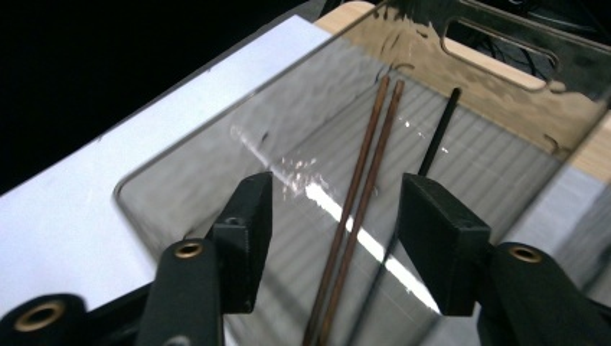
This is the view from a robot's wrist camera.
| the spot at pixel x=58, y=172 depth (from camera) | 11 inches. |
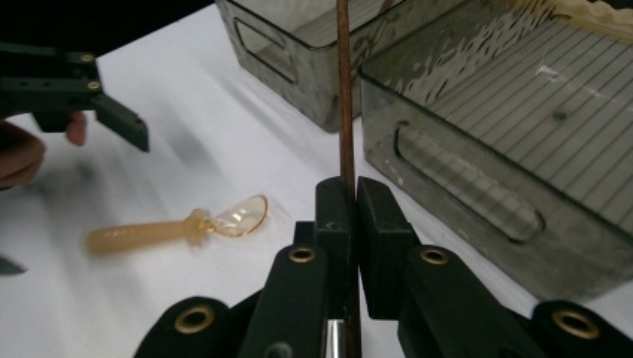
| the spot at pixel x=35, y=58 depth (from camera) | 8 inches. |
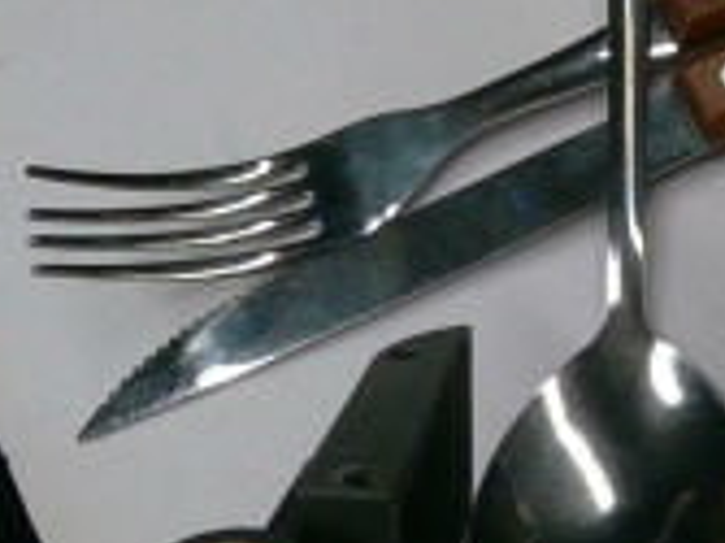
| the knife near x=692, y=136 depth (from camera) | 5 inches. |
